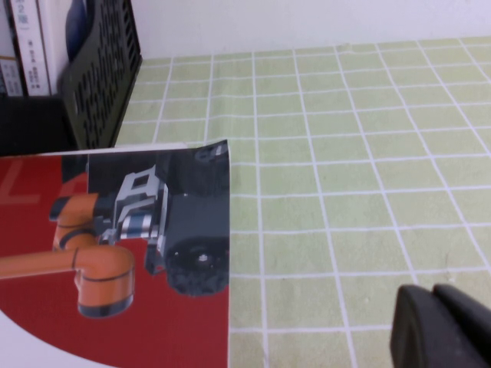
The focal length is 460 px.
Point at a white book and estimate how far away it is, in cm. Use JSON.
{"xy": [29, 13], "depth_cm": 27.9}
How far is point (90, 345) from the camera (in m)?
0.215
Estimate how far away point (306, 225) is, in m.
0.338
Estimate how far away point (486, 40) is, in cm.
54.1
